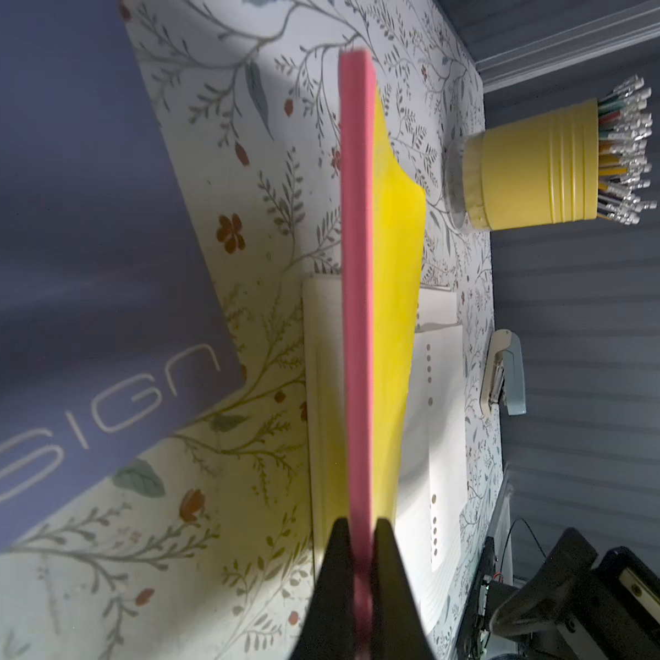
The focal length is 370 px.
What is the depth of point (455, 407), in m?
0.43
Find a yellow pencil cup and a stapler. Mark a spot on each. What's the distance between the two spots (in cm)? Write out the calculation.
Yellow pencil cup: at (524, 175), depth ~ 39.4 cm
Stapler: at (502, 390), depth ~ 60.8 cm
Difference in the image plane ~ 25.5 cm
Depth difference = 60.8 - 39.4 = 21.4 cm
Distance = sqrt(difference in the image plane**2 + depth difference**2) = sqrt(25.5**2 + 21.4**2) = 33.3 cm
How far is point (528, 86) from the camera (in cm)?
66.2
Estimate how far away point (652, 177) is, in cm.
60.4
